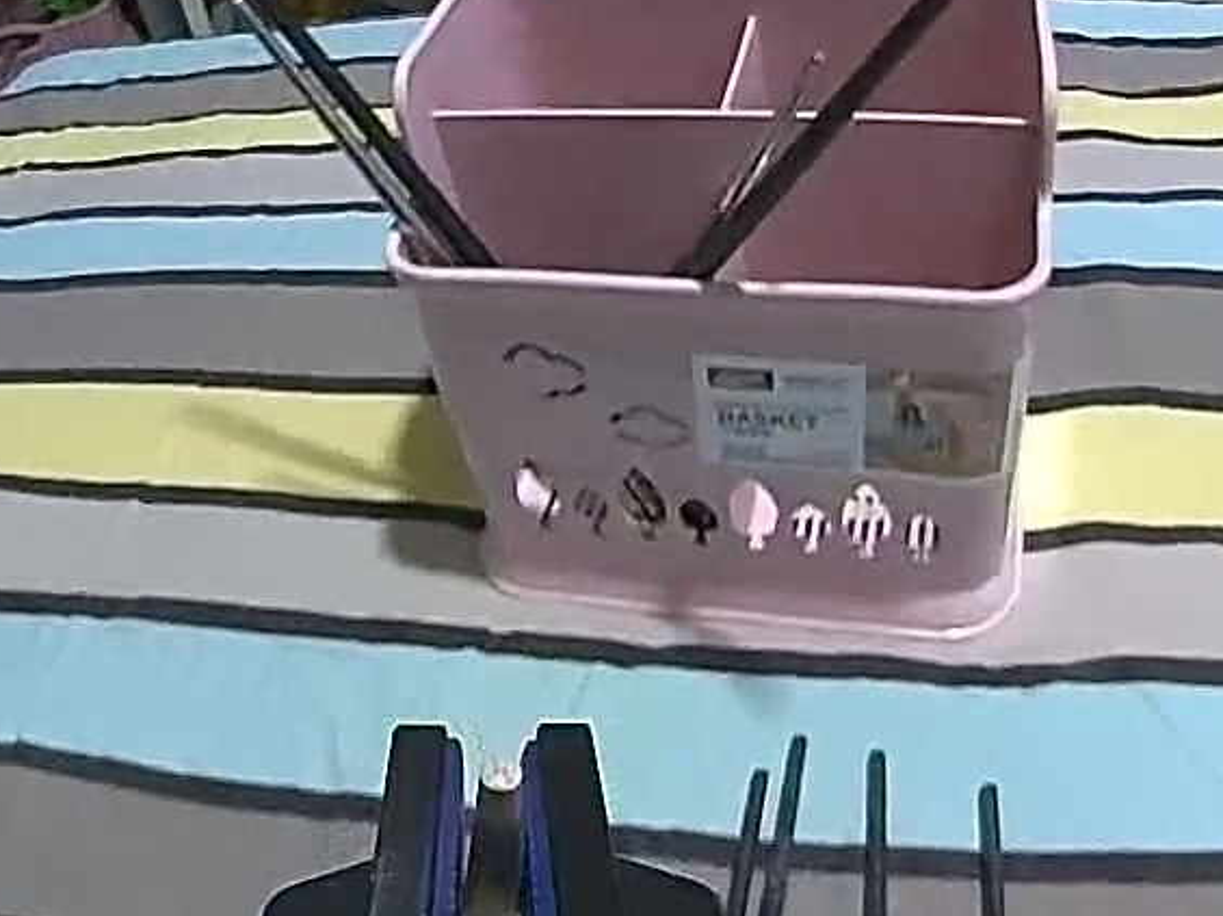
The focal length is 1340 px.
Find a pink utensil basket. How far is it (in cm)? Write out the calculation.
Pixel: (804, 434)
Opposite edges: (403, 287), (1037, 296)
Size in the image = √((1037 − 403)² + (296 − 287)²) = 634 px
Real size ≈ 13.8 cm
Depth = focal length × real size ÷ size in the image = 1340 × 13.8 ÷ 634 = 29.2 cm
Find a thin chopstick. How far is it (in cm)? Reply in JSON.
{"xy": [743, 219], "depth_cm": 25.3}
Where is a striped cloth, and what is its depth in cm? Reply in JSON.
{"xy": [33, 609], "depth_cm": 39.5}
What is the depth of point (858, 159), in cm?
29.0
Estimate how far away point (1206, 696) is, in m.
0.285
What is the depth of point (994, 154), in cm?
27.7
